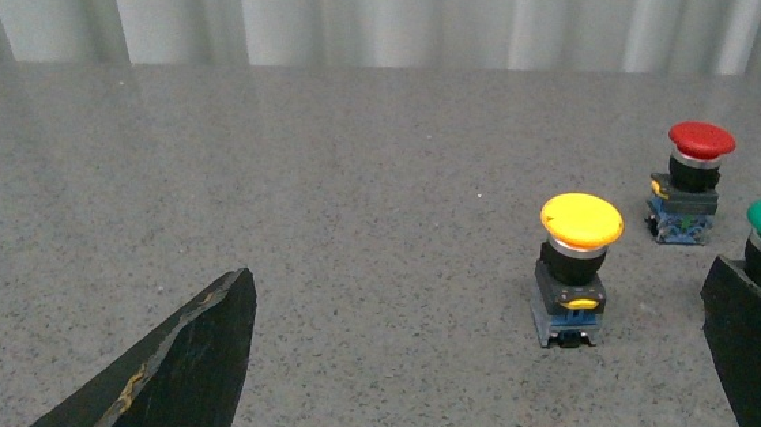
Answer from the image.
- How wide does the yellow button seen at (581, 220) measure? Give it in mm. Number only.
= 38
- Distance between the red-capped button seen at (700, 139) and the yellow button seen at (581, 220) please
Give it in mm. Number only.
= 122
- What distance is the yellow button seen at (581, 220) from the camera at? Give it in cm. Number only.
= 26
